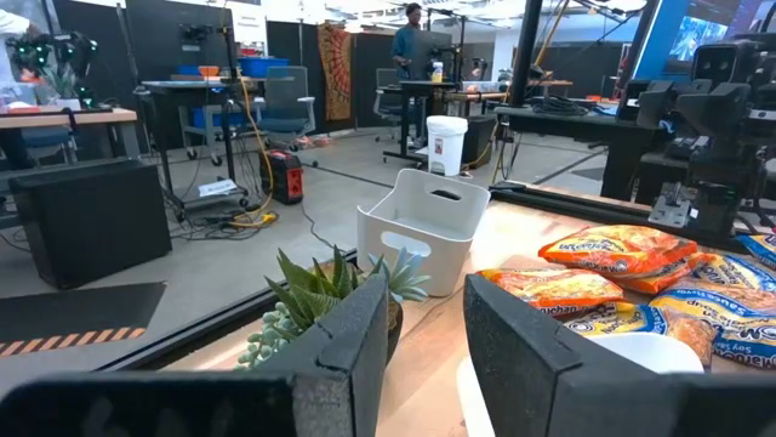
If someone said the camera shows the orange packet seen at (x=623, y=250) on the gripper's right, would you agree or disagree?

agree

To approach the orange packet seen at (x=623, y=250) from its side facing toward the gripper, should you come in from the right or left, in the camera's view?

left

